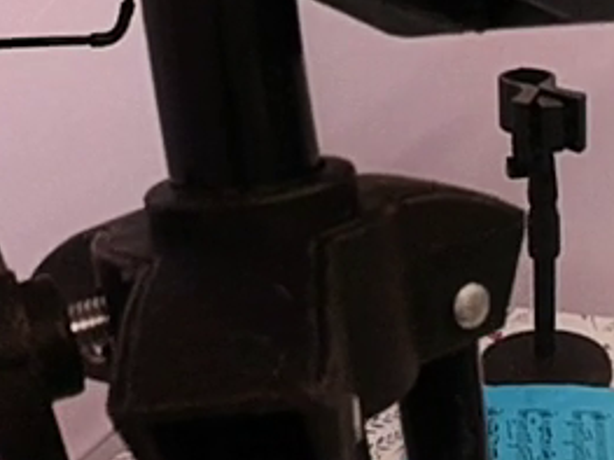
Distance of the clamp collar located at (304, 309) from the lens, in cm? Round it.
The camera is 7 centimetres from the clamp collar located at (304, 309).
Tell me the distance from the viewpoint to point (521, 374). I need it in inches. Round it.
24 inches from the camera.
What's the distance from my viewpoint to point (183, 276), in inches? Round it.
Estimated at 3 inches.
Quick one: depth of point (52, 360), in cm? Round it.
Estimated at 8 centimetres.
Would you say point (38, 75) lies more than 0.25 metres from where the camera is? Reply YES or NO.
YES.
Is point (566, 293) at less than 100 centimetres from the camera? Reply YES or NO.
YES.
